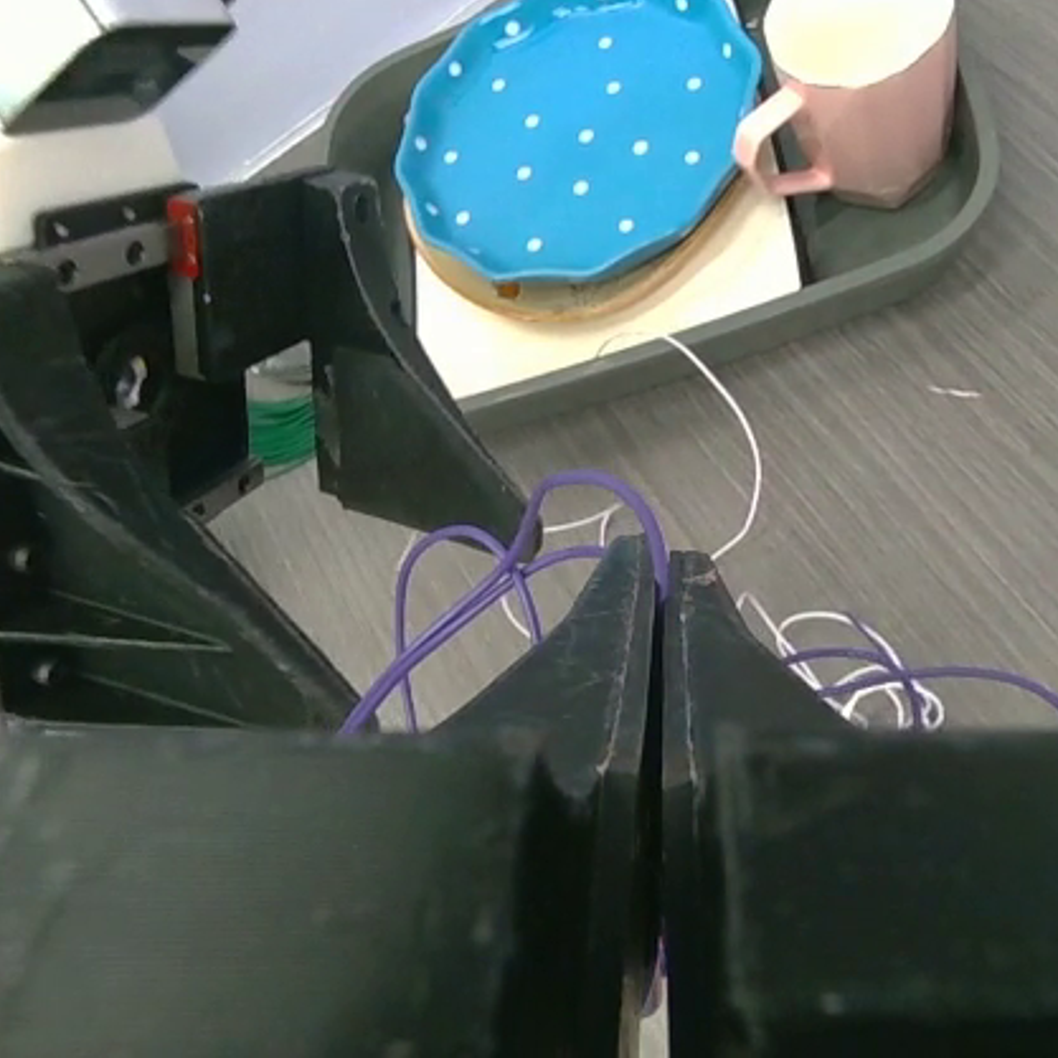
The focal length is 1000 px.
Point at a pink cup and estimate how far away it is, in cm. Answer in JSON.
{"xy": [863, 19], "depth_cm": 44.6}
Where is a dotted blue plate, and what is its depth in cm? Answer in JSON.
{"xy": [564, 150], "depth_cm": 51.6}
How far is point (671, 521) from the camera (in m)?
0.492
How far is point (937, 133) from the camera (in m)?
0.473
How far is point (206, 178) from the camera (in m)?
0.724
